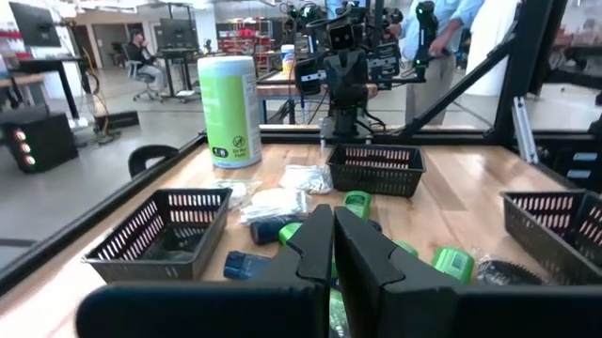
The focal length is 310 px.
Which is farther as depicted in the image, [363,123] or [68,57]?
[68,57]

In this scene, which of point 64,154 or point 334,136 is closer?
point 334,136

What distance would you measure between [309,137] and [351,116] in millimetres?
115

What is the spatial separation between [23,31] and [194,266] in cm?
414.5

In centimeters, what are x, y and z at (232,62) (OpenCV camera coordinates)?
(-12.9, -20.1, 55.8)

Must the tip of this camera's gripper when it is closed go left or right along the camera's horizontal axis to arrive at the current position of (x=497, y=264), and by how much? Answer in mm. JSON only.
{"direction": "right", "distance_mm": 195}

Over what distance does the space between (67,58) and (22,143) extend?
1.257 meters

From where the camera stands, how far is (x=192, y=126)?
4.066 meters

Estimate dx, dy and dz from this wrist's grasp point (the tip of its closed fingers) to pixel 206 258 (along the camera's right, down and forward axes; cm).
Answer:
(-12.1, 8.1, 24.0)

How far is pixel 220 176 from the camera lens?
597 millimetres

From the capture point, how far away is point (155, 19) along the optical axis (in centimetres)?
430.9

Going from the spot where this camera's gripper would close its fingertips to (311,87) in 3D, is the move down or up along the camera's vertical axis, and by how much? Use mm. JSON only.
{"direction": "up", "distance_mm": 181}

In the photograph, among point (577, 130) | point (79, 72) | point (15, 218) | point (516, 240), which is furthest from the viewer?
point (79, 72)

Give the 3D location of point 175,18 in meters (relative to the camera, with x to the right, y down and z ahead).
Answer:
(-1.769, -2.134, 4.188)

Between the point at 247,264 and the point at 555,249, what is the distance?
314 mm

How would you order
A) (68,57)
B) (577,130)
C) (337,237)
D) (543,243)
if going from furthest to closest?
(68,57) → (577,130) → (543,243) → (337,237)

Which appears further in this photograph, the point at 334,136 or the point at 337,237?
the point at 334,136

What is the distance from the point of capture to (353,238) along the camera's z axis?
7.8 cm

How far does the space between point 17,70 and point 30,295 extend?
4.105 metres

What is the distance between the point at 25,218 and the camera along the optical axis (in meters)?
2.236

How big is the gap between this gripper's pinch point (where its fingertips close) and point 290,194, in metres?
0.360

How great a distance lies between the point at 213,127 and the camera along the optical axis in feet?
1.990

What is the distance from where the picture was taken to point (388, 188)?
0.496 meters

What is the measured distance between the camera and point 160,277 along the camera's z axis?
0.978ft

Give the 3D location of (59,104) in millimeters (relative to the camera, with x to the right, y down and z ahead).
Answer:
(-3118, -864, 3860)

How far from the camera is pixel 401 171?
47.5 cm

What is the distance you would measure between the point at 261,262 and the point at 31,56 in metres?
4.367
